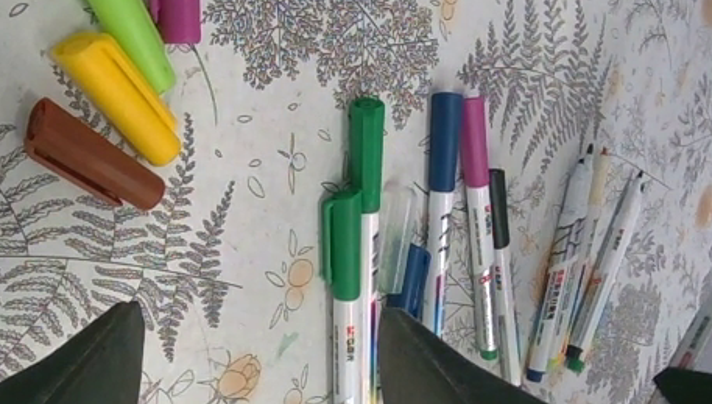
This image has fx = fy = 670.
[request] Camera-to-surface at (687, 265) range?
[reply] 61.8 cm
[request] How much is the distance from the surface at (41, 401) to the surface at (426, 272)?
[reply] 21.5 cm
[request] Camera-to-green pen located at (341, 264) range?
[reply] 24.9 cm
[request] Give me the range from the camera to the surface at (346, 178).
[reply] 25.6 cm
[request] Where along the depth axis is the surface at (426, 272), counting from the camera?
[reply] 28.7 cm
